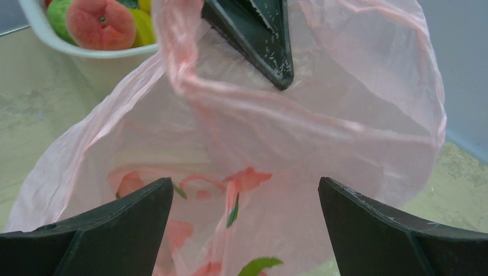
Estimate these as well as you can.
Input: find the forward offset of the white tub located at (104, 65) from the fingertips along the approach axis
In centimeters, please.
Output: 22.4
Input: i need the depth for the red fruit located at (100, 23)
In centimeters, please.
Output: 30.8
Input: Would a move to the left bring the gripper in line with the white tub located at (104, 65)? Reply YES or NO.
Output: YES
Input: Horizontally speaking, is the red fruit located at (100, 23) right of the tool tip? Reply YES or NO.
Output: NO
